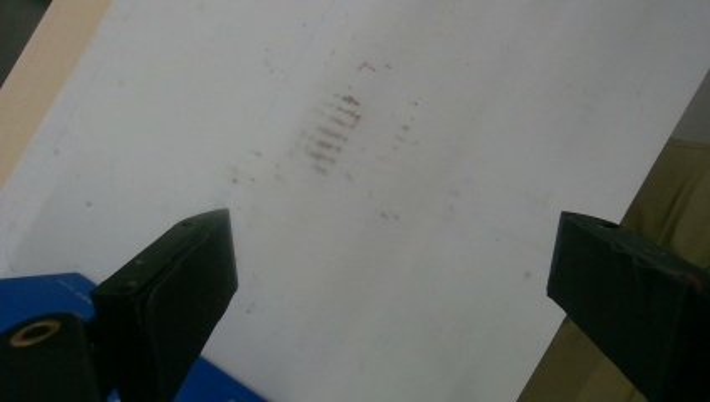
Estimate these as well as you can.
Along the camera's viewing axis, the spot at pixel (x=59, y=57) is 363mm out.
The actual distance between the spot at pixel (x=263, y=92) and the spot at pixel (x=514, y=69) is close to 220mm.
The depth of the spot at pixel (x=380, y=290) is 306mm.
The direct distance between the spot at pixel (x=387, y=359) and the spot at pixel (x=380, y=290) works out to 57mm.
